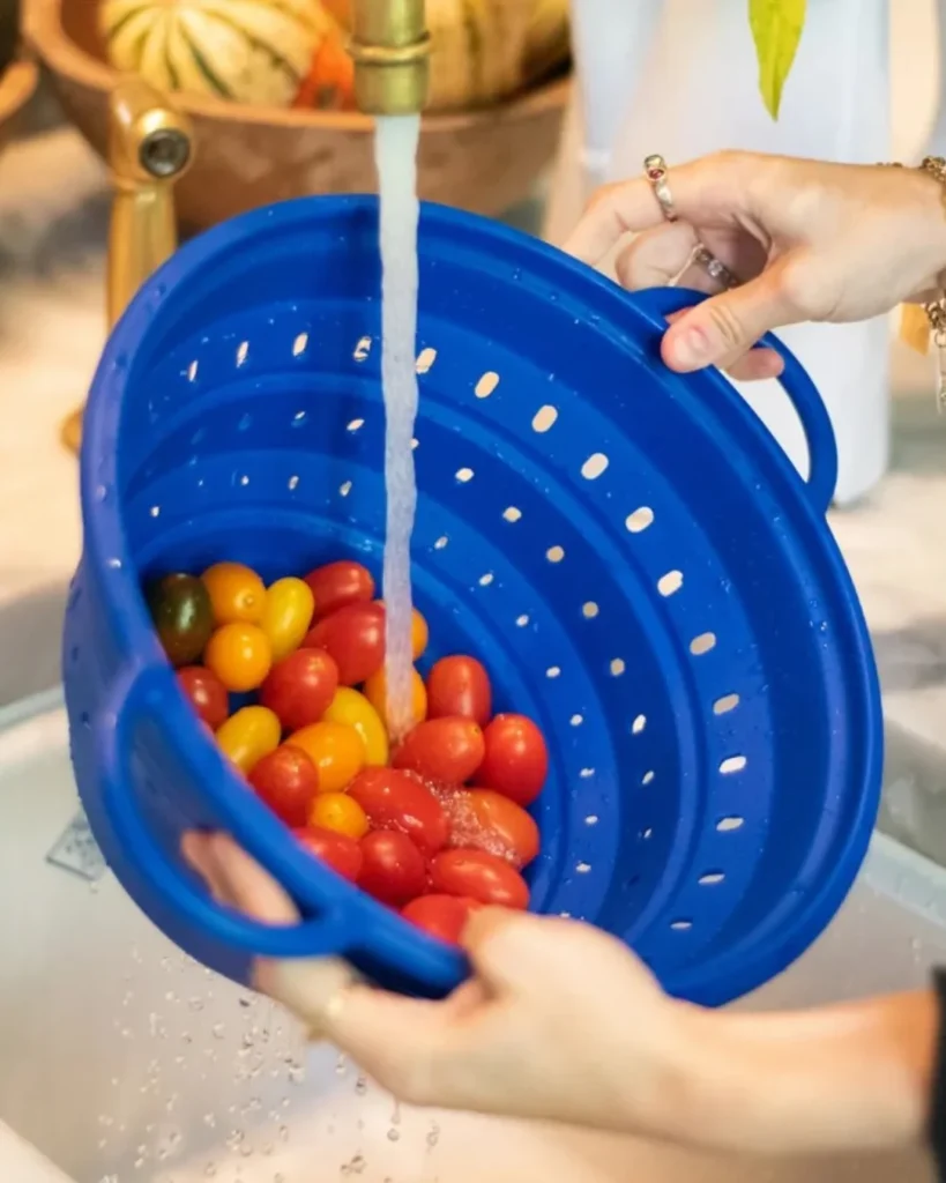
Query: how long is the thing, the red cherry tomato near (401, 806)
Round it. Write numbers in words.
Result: three centimetres
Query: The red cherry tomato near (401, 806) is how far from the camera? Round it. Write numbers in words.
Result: sixty-one centimetres
